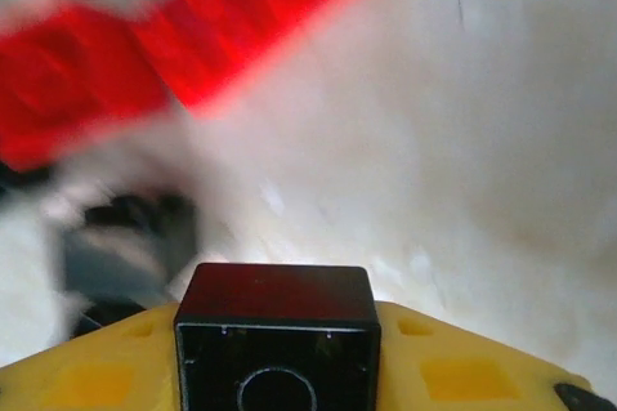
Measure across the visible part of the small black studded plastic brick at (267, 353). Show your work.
Physical span ≈ 2.8 cm
Edge pixels: (177, 353), (379, 353)
Span in the image = 379 − 177 = 202 px
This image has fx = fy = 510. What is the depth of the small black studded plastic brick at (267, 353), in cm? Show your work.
Depth = focal length × physical span / span in the image = 510 × 2.8 / 202 = 7.1 cm
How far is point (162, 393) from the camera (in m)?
0.06
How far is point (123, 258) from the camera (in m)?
0.13
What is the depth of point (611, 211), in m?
0.14
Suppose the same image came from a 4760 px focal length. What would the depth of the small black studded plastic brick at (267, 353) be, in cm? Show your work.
Depth = focal length × physical span / span in the image = 4760 × 2.8 / 202 = 66.0 cm
